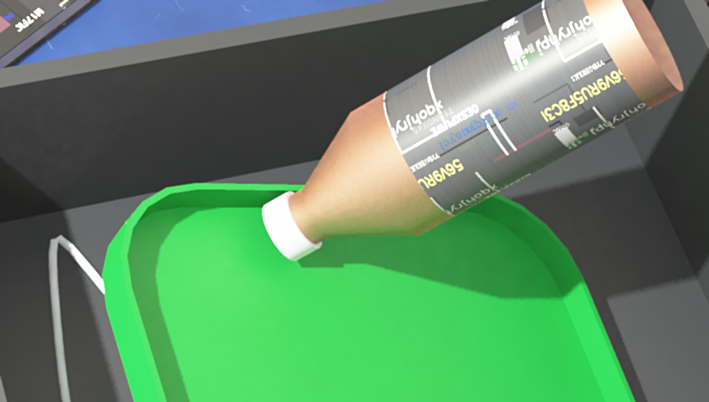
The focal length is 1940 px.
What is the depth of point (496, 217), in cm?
100.6
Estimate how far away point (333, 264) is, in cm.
92.9
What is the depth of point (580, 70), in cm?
83.1
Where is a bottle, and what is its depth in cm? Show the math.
Location: (480, 122)
Edges: (270, 234), (655, 22)
Size in the image = sqrt((655 - 270)^2 + (234 - 22)^2) = 440 px
Real size ≈ 20.0 cm
Distance = focal length * real size / size in the image = 1940 * 20.0 / 440 = 88.2 cm
